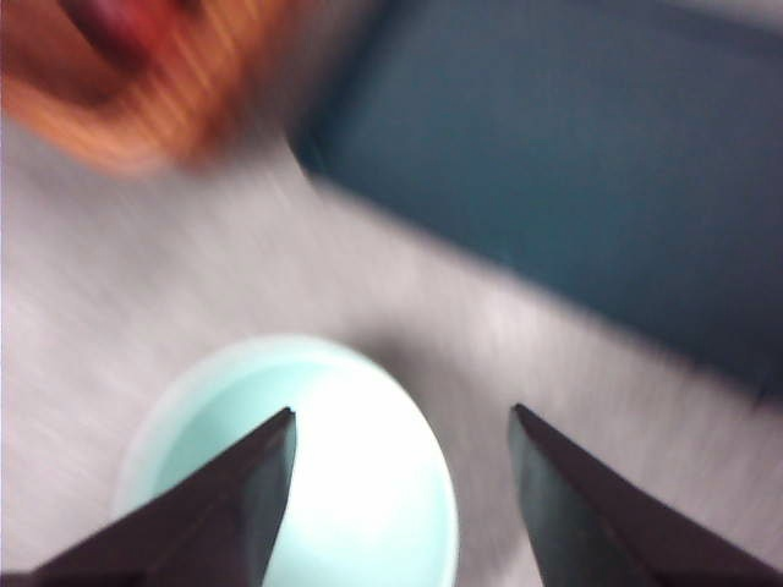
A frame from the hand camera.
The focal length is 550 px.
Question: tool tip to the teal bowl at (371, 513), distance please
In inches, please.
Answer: 5.0

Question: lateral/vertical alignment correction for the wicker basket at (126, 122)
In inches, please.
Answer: 4.6 to the left and 2.1 up

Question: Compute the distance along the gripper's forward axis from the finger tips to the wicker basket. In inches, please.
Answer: 5.5

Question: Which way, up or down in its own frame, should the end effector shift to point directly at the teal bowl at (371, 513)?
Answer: down

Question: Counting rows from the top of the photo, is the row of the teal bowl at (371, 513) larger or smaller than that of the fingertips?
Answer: larger

